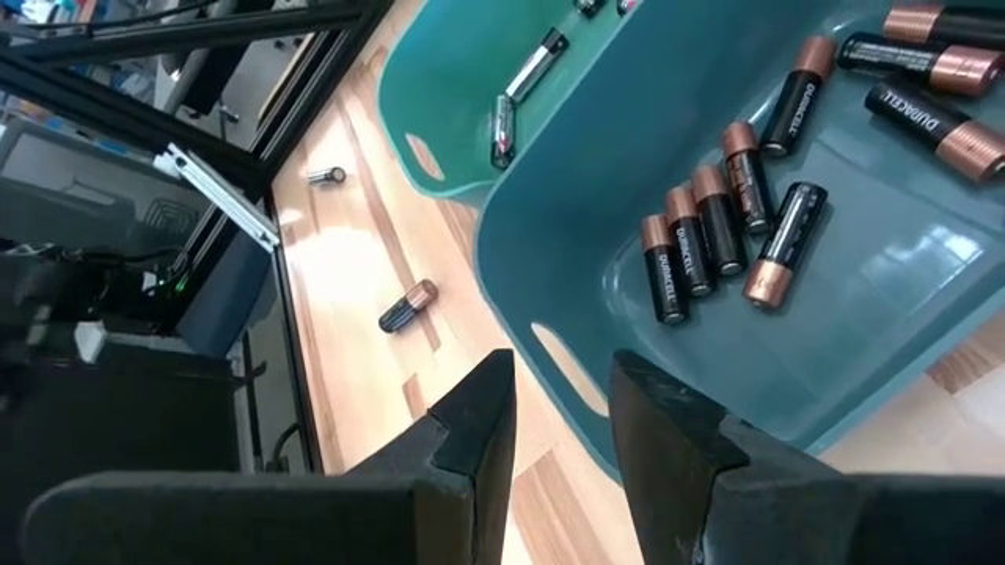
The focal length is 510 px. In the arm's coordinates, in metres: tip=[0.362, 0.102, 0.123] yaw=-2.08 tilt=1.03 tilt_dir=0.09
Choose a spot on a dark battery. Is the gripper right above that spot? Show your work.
Dark battery: at (773, 272)
Spot straight below the gripper: (758, 437)
Gap right in the image ≈ 0.021 m
Gap up in the image ≈ 0.056 m
Image right, in the arm's axes = (cos(yaw), sin(yaw)) = (cos(-2.08), sin(-2.08)) = (-0.487, -0.873)
Image up, in the arm's axes = (-sin(yaw), cos(yaw)) = (0.873, -0.487)
Move = gap right · image right + gap up · image up = 0.021 · (-0.487, -0.873) + 0.056 · (0.873, -0.487) = (0.039, -0.046) m
Target = tip + move = (0.362, 0.102) + (0.039, -0.046) = (0.401, 0.056) m
Distance to move = √(0.039² + (-0.046)²) = 0.060 m
Lined up (within 0.02 m)? 0.060 ≥ 0.02, so no
